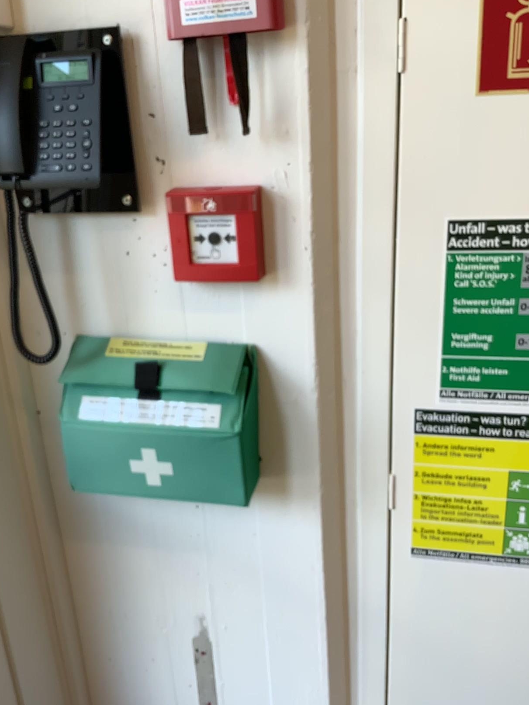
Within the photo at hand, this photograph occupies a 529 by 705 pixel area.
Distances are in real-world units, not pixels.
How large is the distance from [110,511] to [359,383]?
519mm

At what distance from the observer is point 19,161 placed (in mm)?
982

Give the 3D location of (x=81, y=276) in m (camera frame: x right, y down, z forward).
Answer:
(-0.29, -0.12, 1.13)

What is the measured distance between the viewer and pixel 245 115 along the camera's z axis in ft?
3.21

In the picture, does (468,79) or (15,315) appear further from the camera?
(15,315)

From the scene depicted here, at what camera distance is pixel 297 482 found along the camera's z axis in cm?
118

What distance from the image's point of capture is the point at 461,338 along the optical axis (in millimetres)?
1073

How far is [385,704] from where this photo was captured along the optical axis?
1.37 metres

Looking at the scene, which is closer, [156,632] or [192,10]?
[192,10]

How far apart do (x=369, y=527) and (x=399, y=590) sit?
0.13 meters

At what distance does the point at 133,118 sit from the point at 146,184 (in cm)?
9

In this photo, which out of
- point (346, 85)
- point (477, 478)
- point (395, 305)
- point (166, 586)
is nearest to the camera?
point (346, 85)

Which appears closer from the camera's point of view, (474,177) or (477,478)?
(474,177)

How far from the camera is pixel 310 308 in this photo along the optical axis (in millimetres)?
1063

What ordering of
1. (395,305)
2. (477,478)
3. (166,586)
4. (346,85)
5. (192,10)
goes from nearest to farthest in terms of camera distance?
(192,10)
(346,85)
(395,305)
(477,478)
(166,586)

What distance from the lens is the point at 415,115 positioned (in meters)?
0.97

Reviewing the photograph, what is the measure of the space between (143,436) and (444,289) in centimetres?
51

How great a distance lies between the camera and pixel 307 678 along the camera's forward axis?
4.41ft

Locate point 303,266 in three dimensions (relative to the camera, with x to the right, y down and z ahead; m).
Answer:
(0.06, -0.13, 1.04)

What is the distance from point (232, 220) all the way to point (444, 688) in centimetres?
95

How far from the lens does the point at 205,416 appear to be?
1069 millimetres

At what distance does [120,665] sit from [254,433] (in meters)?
0.63

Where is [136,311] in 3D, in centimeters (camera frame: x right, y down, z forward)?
(-20, -6, 113)
